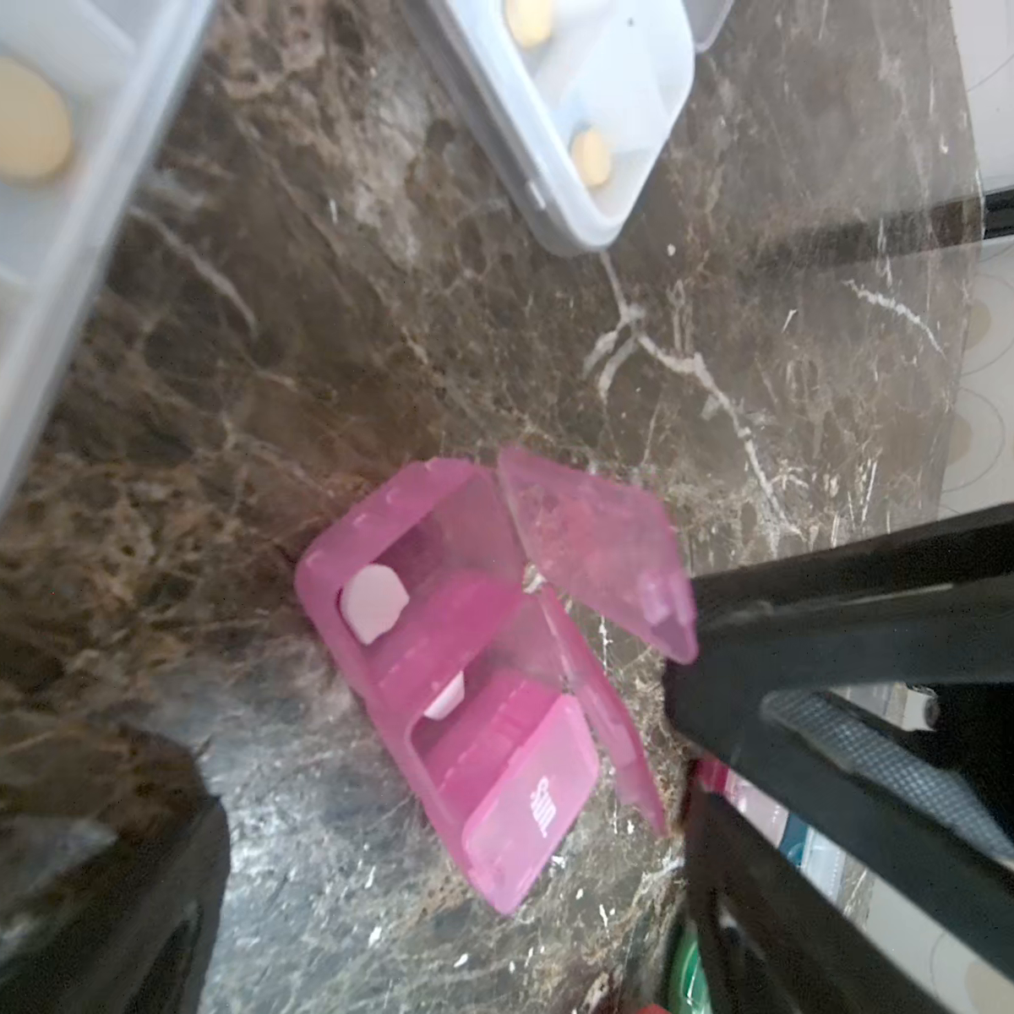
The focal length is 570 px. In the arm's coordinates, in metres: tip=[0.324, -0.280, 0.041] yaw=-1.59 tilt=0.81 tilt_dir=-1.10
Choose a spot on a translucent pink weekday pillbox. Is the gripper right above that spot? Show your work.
Translucent pink weekday pillbox: pixel (502, 769)
Where the gripper would land: (355, 755)
Gap right in the image ~ 0.021 m
Gap up in the image ~ -0.002 m
Image right, in the arm's axes = (cos(yaw), sin(yaw)) = (cos(-1.59), sin(-1.59)) = (-0.019, -1.000)
Image up, in the arm's axes = (-sin(yaw), cos(yaw)) = (1.000, -0.019)
Move = gap right * image right + gap up * image up = 0.021 * (-0.019, -1.000) + (-0.002) * (1.000, -0.019) = (-0.002, -0.021) m
Goal = tip + move = (0.324, -0.280) + (-0.002, -0.021) = (0.322, -0.301) m
Length of the move = sqrt((-0.002)**2 + (-0.021)**2) = 0.021 m
Lined up (within 0.02 m)? 0.021 >= 0.02, so no
